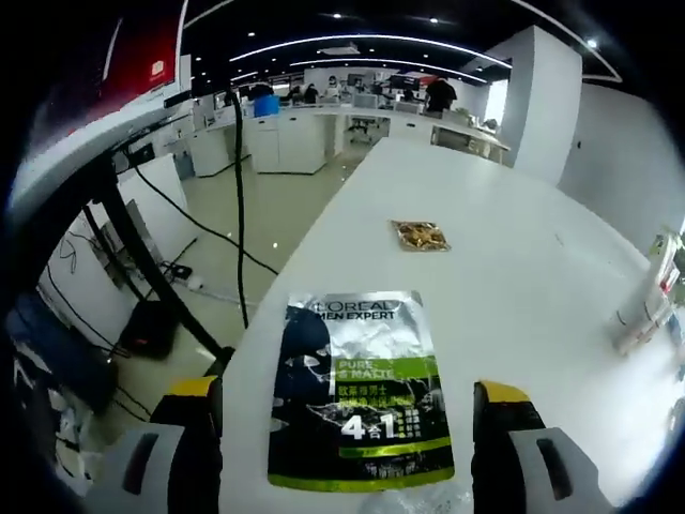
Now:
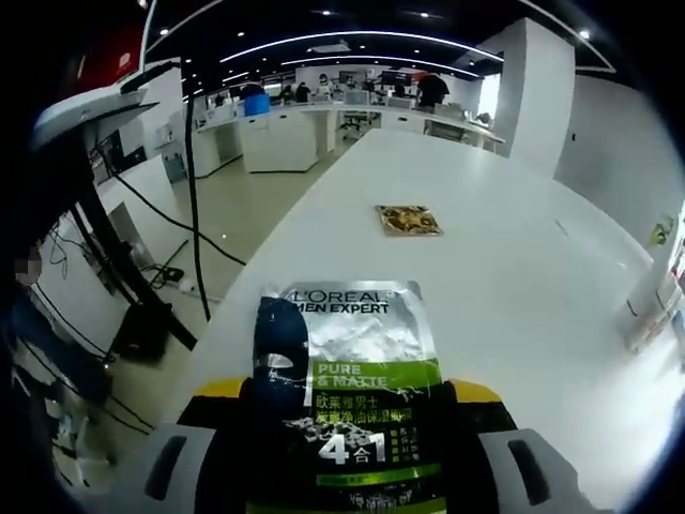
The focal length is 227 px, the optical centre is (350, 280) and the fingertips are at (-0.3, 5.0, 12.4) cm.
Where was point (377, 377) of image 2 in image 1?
[386, 370]
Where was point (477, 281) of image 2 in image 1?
[476, 292]
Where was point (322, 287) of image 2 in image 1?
[339, 298]
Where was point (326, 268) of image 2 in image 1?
[347, 280]
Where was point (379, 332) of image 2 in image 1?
[387, 335]
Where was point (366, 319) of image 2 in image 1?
[376, 324]
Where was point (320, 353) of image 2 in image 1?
[340, 353]
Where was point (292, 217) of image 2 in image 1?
[315, 232]
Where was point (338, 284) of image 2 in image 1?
[353, 295]
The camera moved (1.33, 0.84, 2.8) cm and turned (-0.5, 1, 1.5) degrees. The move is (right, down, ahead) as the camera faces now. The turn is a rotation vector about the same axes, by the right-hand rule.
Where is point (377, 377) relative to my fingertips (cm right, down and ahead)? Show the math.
In image 1: (386, 370)
Lens distortion: too large to triangulate
Depth by eye ≈ 12.3 cm
Right of the camera ≈ 1.6 cm
Down from the camera ≈ 5.7 cm
From the fingertips = (right, down, depth) − fingertips = (1.6, 5.7, 12.3) − (-0.3, 5.0, 12.4) = (1.9, 0.7, -0.1) cm
Between the fingers? yes
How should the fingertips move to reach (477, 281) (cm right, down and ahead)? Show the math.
In image 1: (476, 292)
Lens distortion: too large to triangulate
Depth by eye ≈ 18.2 cm
Right of the camera ≈ 11.5 cm
Down from the camera ≈ 0.1 cm
From the fingertips = (right, down, depth) − fingertips = (11.5, 0.1, 18.2) − (-0.3, 5.0, 12.4) = (11.8, -4.9, 5.8) cm
Between the fingers? no
